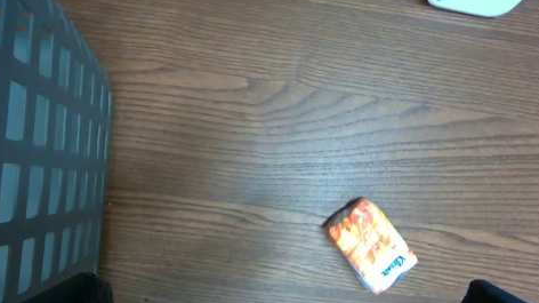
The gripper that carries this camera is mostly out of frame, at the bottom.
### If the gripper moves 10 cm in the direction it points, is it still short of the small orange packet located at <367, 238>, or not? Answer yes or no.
Yes

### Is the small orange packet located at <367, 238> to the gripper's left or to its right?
Right!

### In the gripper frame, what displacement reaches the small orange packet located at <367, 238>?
Right: 7.6 cm / down: 13.6 cm / forward: 20.3 cm

